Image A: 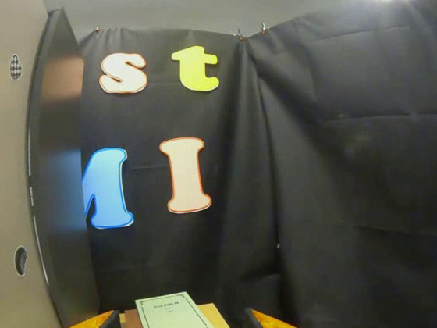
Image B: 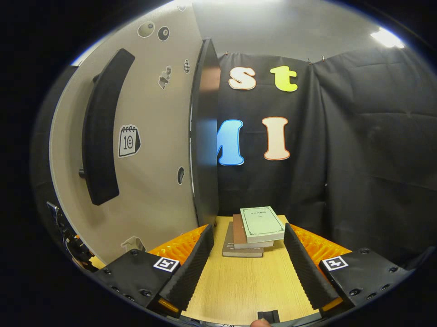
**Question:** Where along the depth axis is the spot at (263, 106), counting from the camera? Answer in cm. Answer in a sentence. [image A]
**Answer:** It's 87 cm away.

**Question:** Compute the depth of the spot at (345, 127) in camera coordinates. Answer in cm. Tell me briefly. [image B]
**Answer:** Close to 49 cm.

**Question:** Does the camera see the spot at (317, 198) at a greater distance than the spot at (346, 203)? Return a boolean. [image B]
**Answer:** True

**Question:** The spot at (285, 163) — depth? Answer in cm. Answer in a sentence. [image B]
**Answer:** It's about 77 cm away.

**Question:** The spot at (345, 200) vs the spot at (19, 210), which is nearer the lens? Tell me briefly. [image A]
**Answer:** Should be the spot at (19, 210).

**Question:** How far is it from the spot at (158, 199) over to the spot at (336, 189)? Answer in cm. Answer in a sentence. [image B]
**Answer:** The distance is about 78 cm.

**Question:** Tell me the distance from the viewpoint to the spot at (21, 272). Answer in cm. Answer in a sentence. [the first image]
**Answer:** It's 22 cm away.

